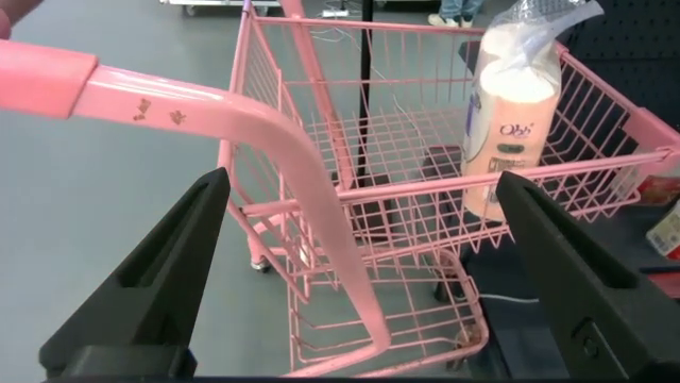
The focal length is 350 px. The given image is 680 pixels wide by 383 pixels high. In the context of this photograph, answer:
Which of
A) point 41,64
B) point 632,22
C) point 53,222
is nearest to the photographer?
point 41,64

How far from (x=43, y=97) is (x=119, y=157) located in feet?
4.713

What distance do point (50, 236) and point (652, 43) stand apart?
1623 millimetres

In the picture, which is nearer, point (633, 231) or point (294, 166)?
point (294, 166)

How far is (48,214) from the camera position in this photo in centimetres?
120.4

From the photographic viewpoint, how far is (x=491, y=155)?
1.261 ft

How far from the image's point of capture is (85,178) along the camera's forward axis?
1315mm

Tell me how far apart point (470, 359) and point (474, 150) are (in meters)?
0.687

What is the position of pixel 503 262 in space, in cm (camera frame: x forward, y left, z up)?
(93.4, -42.2, -17.3)

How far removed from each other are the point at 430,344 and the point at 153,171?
3.801 ft

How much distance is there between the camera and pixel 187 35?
205.0cm

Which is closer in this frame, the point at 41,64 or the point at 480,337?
the point at 41,64

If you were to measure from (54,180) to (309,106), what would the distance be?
103.3 centimetres

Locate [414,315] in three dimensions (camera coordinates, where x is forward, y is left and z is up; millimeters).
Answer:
(878, -178, -295)

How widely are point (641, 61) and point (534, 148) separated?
1.363ft

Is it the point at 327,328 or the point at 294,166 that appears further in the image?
the point at 327,328

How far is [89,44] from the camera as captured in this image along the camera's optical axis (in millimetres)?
1958

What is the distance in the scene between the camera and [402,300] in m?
0.978

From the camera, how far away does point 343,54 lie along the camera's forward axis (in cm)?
189.5

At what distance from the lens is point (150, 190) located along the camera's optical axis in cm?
128.9

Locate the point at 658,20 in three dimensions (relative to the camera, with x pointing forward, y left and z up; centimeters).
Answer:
(54.3, -48.0, 27.0)

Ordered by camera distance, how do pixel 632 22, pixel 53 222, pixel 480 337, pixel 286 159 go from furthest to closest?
1. pixel 53 222
2. pixel 480 337
3. pixel 632 22
4. pixel 286 159

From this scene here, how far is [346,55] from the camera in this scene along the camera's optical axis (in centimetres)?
188.7
